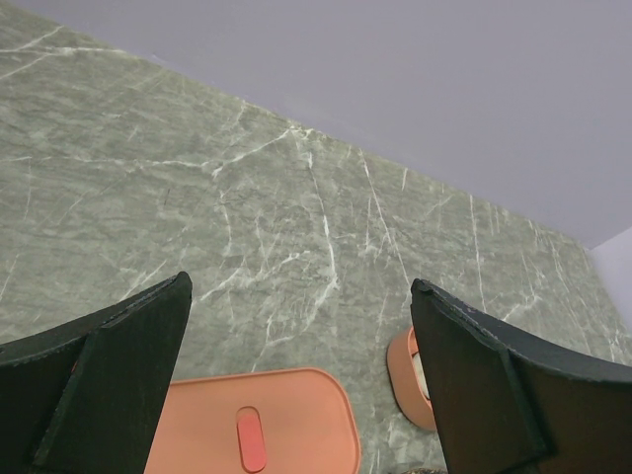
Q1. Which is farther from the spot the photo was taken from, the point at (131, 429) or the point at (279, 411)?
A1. point at (279, 411)

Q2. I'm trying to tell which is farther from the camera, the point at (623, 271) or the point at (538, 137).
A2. point at (623, 271)

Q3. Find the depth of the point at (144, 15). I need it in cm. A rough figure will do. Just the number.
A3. 45

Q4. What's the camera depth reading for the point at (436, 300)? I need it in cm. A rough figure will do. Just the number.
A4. 12

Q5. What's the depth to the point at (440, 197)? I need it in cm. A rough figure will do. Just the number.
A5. 65

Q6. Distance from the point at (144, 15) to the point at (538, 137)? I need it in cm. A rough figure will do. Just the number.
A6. 59

